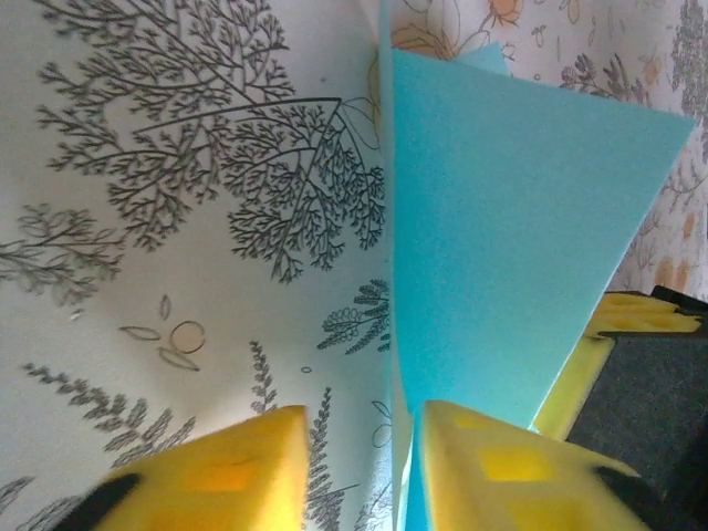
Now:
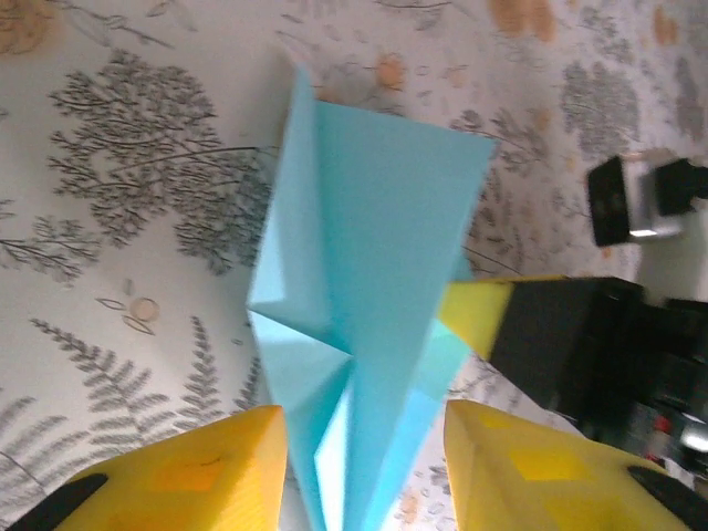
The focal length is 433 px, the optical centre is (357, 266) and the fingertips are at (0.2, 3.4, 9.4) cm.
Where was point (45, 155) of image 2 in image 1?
[35, 104]
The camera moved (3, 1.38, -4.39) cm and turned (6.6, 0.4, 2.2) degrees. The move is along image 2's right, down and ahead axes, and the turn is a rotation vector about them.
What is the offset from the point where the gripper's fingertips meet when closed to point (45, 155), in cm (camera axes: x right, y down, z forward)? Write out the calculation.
In image 1: (35, 104)
Lens distortion: small
Corrected for the turn = (35, 104) rotated by (-6.6, -0.4, -2.2) degrees = (36, 170)
Disparity in y = 170 - 155 = 15 px
Pixels from centre = 170 - 266 = -96 px
Depth = (focal length · move down - pixels from centre · move ahead) / disparity = (433 · 1.38 - (-96) · (-4.39)) / 15 = (597.54 - 421.44) / 15 = 176.1 / 15 = 11.7 cm
Right of the camera = (x - centre x) · depth / focal length = (45 - 357) · 11.7 / 433 = -8.4 cm
Down from the camera = (y - centre y) · depth / focal length = (155 - 266) · 11.7 / 433 = -3.0 cm
Offset = (right, down, depth) - fingertips = (-8.4, -3.0, 11.7) - (0.2, 3.4, 9.4) = (-8.6, -6.4, 2.3) cm
Between the fingers? no
